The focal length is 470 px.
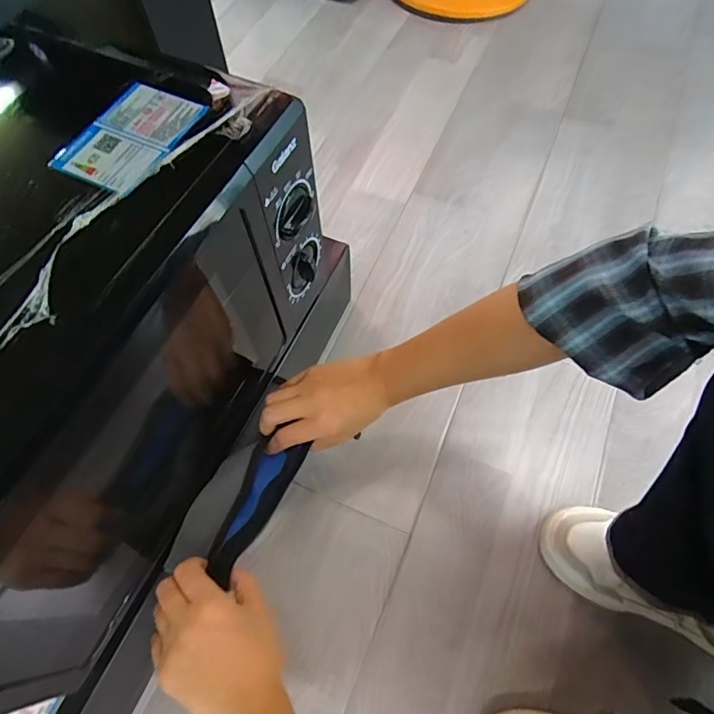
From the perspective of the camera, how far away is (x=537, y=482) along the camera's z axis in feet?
2.035

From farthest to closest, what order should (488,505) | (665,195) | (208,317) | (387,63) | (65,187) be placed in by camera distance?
(387,63) → (665,195) → (488,505) → (208,317) → (65,187)

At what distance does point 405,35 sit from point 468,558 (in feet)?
3.344

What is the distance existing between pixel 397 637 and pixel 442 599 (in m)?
0.067

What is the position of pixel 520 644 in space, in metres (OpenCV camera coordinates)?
(0.182, 0.321, 0.525)

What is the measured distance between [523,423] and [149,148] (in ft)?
1.841

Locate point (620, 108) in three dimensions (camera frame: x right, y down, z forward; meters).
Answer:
(0.530, -0.499, 0.949)

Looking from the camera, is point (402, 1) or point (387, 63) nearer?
point (387, 63)

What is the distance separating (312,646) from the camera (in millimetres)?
522

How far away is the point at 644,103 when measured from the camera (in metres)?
0.947

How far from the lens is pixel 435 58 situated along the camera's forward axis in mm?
1033

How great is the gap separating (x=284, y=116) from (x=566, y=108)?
2.669 feet

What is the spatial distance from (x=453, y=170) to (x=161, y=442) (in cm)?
70.7

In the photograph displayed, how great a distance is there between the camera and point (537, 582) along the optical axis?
0.553 m

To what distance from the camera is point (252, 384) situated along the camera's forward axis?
48.8cm

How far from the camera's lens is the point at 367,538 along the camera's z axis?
57.9 centimetres

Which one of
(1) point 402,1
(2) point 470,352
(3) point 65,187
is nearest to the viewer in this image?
(3) point 65,187

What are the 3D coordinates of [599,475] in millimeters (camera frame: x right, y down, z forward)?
(319, 156, 620)

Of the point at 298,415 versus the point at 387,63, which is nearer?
the point at 298,415

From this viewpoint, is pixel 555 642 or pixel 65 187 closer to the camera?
pixel 65 187

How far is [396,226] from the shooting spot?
2.628 ft

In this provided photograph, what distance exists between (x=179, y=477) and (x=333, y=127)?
83.0cm

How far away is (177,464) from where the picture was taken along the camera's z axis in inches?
17.54
